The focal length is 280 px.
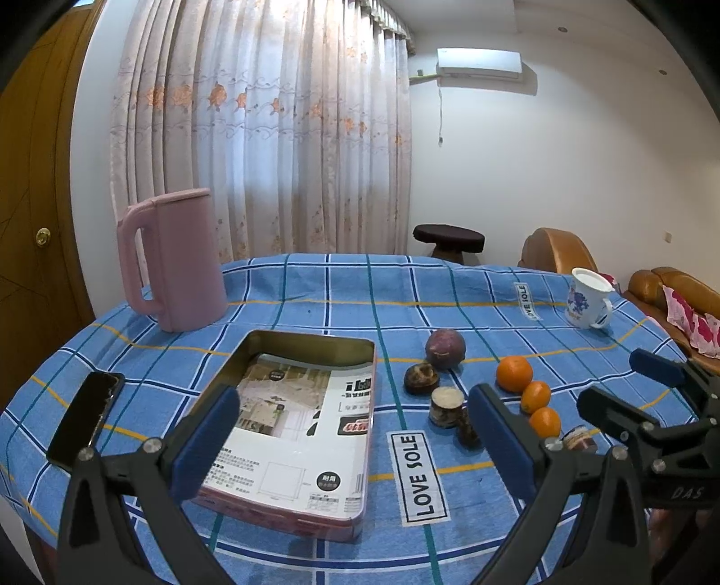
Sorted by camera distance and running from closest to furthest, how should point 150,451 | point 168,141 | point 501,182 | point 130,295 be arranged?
point 150,451, point 130,295, point 168,141, point 501,182

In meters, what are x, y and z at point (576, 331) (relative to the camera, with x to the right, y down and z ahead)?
(0.430, 0.045, 0.397)

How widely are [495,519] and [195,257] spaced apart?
18.71 inches

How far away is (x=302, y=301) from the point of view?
468mm

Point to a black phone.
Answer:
(85, 418)

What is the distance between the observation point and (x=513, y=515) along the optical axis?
0.461ft

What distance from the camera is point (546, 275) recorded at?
0.500m

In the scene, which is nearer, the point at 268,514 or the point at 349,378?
the point at 268,514

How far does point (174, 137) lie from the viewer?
70.0cm

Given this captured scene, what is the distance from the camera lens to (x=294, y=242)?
1465 mm

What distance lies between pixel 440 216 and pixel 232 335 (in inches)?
99.80

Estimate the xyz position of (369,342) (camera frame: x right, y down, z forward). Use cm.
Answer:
(1.9, 3.7, 29.5)

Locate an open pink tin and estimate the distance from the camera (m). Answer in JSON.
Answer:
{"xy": [296, 418], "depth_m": 0.249}

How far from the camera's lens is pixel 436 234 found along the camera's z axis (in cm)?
204.9

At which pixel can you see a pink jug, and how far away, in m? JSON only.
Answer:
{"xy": [173, 261], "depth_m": 0.340}

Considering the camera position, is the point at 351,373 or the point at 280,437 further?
the point at 351,373

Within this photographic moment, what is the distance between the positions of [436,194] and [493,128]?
0.910m

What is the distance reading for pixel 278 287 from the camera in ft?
1.604

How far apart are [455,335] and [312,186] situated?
4.325ft

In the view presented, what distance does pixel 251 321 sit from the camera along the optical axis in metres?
0.414
